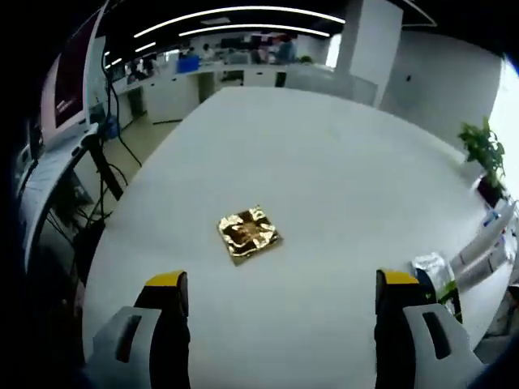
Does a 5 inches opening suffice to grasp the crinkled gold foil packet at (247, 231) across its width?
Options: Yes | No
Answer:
Yes
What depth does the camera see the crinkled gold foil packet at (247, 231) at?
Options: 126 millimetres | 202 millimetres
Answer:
202 millimetres
